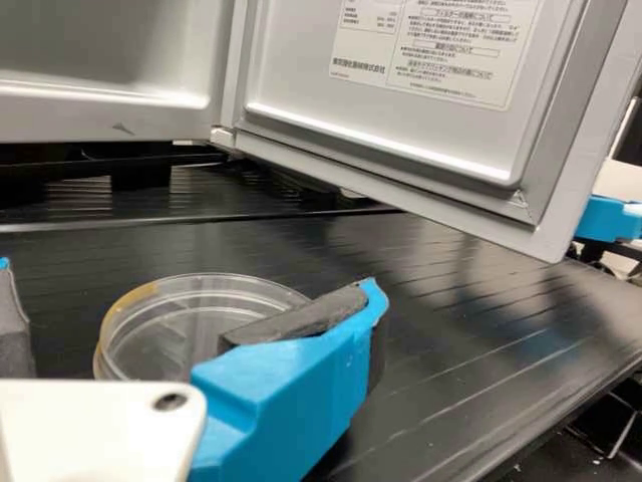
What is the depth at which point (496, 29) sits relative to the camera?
28.9cm

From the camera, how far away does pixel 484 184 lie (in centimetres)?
31.0

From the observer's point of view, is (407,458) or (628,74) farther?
(628,74)

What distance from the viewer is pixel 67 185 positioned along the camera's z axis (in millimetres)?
367

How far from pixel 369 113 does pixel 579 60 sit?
0.15 meters

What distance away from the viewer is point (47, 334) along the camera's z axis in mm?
193

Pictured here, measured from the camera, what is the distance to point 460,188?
0.32m

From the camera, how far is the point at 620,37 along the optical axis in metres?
0.25

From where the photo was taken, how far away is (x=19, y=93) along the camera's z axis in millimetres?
297

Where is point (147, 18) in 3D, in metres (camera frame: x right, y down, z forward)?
(-0.183, -0.236, 0.490)

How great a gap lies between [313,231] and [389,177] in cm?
7.7

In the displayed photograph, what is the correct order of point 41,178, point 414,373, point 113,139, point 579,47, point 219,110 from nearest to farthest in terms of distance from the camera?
1. point 414,373
2. point 579,47
3. point 41,178
4. point 113,139
5. point 219,110

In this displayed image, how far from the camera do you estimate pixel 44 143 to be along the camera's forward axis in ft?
1.07

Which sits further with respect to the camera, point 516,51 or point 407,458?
point 516,51

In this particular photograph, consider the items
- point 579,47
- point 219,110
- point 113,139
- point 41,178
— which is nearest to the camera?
point 579,47

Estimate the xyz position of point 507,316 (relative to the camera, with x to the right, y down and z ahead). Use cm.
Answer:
(12.3, 5.1, 29.6)

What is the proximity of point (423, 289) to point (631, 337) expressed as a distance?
5.63 inches

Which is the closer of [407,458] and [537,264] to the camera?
[407,458]

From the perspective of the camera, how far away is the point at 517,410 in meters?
0.21

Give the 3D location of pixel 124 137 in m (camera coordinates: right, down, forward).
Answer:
(-0.166, -0.087, 0.389)

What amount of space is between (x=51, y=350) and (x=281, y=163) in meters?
0.29

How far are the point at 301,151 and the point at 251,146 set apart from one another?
0.225 feet
